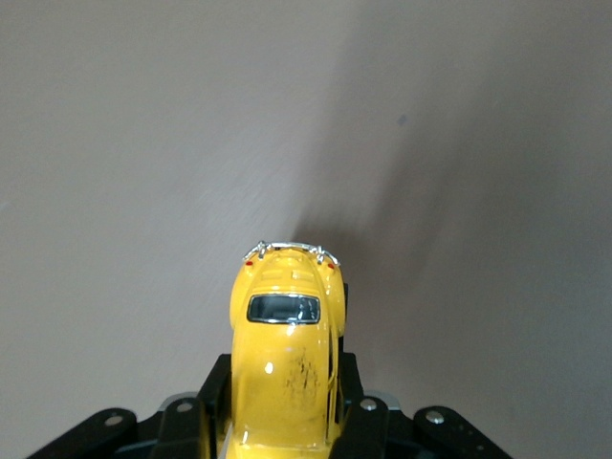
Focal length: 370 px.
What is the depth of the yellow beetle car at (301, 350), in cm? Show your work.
Real size ≈ 3.6 cm
Edges: (233, 350), (339, 351)
Size in pixels = sqrt((339 - 233)^2 + (351 - 350)^2) = 106 px
Depth = focal length * real size / size in pixels = 370 * 3.6 / 106 = 12.6 cm
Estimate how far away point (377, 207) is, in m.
0.20
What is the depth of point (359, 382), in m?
0.14
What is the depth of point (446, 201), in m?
0.20
